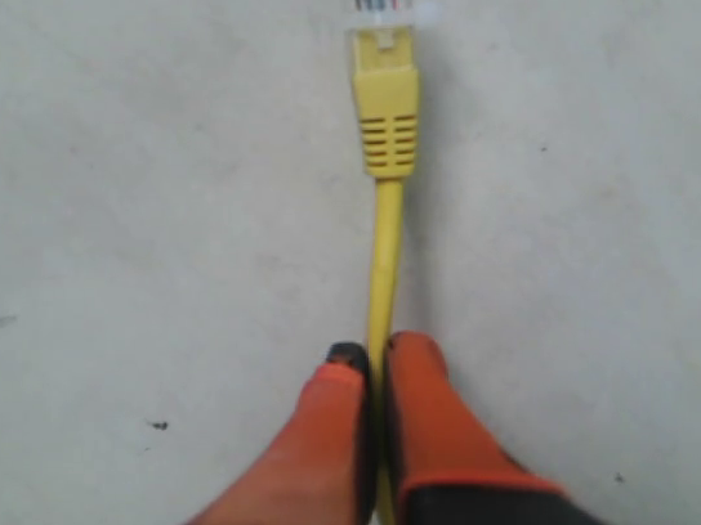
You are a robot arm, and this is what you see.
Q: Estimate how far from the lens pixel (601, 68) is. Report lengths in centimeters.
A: It's 12.8 centimeters away.
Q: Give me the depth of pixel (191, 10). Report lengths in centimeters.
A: The camera is 12.0 centimeters from pixel (191, 10).
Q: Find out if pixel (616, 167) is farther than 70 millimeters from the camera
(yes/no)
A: yes
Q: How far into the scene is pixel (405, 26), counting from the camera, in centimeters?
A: That's 10.0 centimeters.
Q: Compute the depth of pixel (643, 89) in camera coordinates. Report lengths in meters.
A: 0.130 meters or so.
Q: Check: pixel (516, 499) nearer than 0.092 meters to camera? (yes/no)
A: yes
